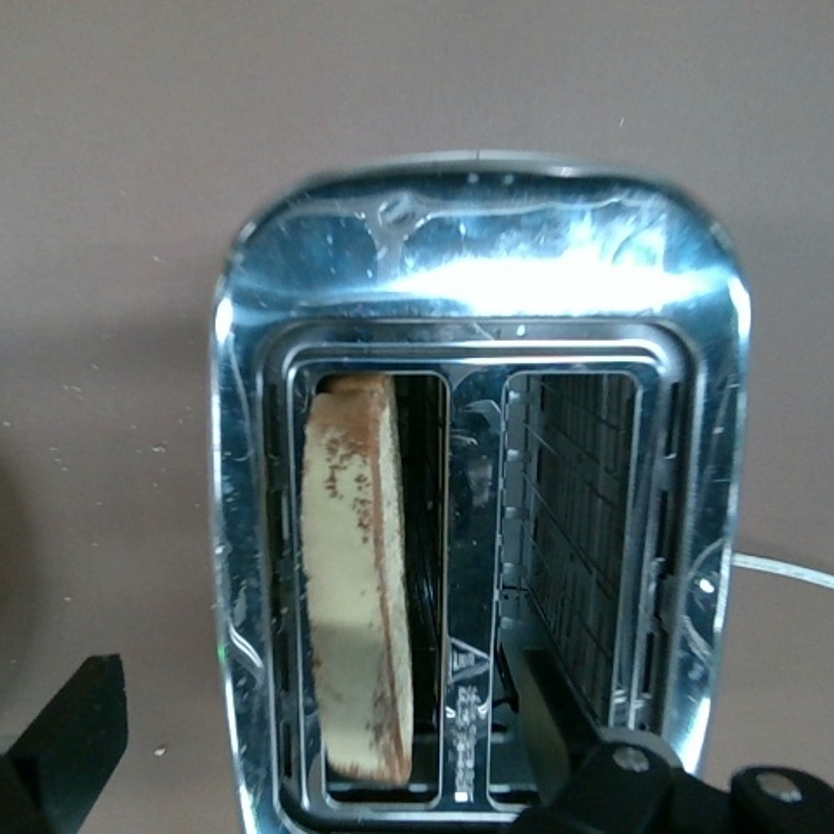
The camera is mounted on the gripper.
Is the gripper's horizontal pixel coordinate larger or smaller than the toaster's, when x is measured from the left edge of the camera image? smaller
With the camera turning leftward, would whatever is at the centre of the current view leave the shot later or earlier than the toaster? later
